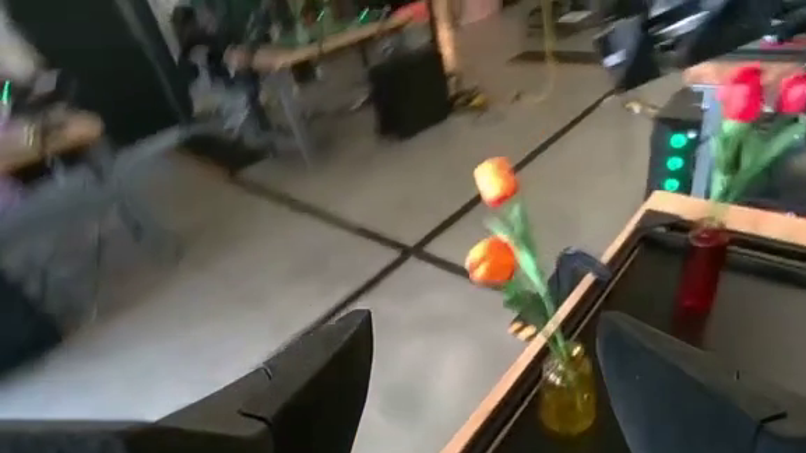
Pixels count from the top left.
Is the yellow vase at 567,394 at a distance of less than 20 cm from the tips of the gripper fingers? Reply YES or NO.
NO
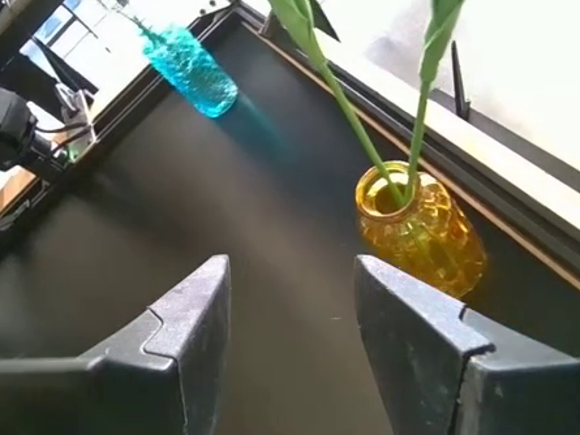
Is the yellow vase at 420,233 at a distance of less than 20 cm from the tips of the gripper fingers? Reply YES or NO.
YES
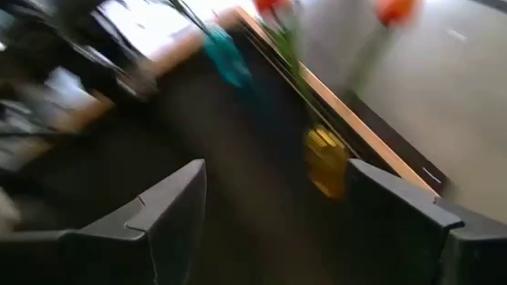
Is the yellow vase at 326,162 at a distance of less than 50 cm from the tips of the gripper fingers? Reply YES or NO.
YES
